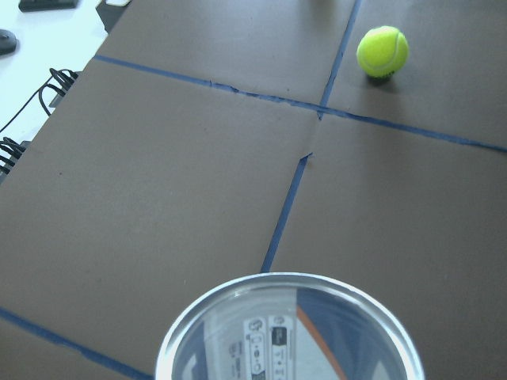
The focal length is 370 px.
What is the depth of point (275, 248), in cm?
44.3
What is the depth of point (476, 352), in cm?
37.3
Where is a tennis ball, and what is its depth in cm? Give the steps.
Position in the image: (383, 51)
Opposite edges: (365, 34), (399, 69)
Size in the image = √((399 − 365)² + (69 − 34)²) = 49 px
Physical size ≈ 7.0 cm
Depth = focal length × physical size / size in the image = 370 × 7.0 / 49 = 52.9 cm
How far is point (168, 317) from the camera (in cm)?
41.5
